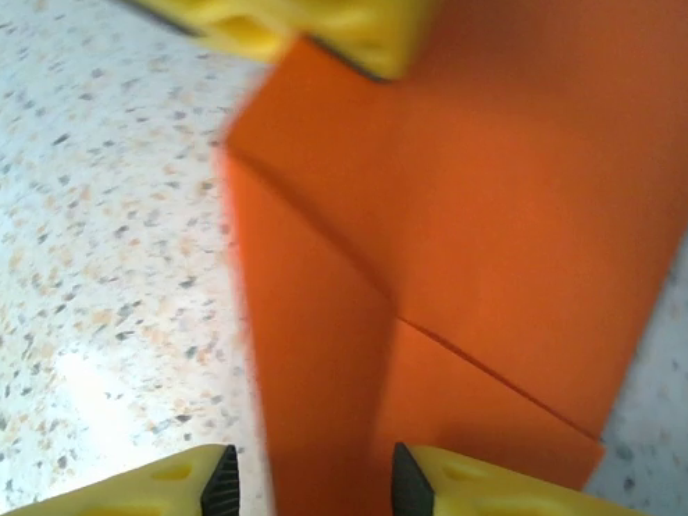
**Question:** Tell me if the point at (x=406, y=34) is nearer to the camera than 18 centimetres. Answer yes or no.
**Answer:** yes

**Question:** Could you tell me how far apart the paper at (x=514, y=195) and the point at (x=338, y=328) really are?
**Answer:** about 4.9 centimetres

**Question:** For this image, determine the depth of the paper at (x=514, y=195).
**Answer:** about 12.2 centimetres

